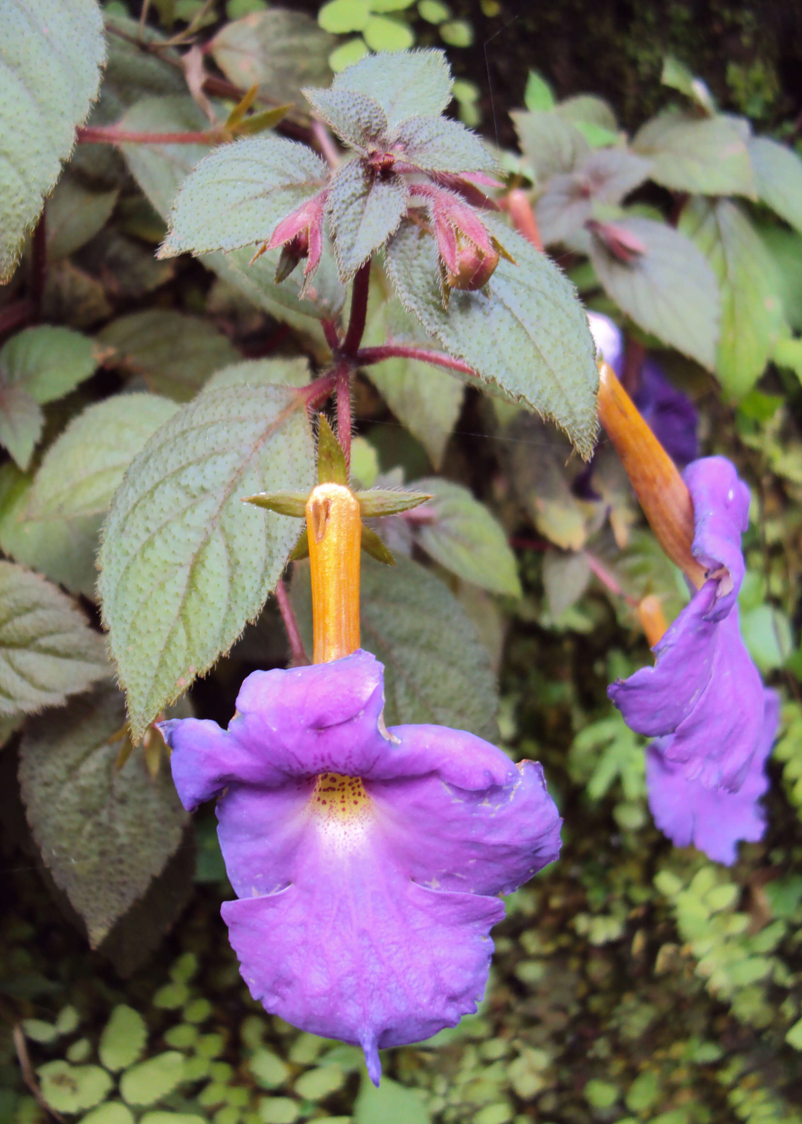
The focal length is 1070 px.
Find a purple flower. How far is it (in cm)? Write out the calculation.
Pixel: (360, 850)
Edge pixels: (256, 671), (458, 1018)
Apparent size = √((458 − 256)² + (1018 − 671)²) = 402 px
Actual size ≈ 3.6 cm
Distance from the camera = focal length × actual size / apparent size = 1070 × 3.6 / 402 = 9.6 cm
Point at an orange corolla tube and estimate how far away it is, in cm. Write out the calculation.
Pixel: (650, 473)
Edge pixels: (599, 365), (700, 586)
Apparent size = √((700 − 599)² + (586 − 365)²) = 243 px
Actual size ≈ 2.8 cm
Distance from the camera = focal length × actual size / apparent size = 1070 × 2.8 / 243 = 12.3 cm
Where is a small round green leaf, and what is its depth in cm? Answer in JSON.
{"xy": [73, 1086], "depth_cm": 13.6}
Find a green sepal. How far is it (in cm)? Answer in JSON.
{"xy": [388, 501], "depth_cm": 10.3}
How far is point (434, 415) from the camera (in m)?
0.153
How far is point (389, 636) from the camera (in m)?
0.133
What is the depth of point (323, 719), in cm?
8.7
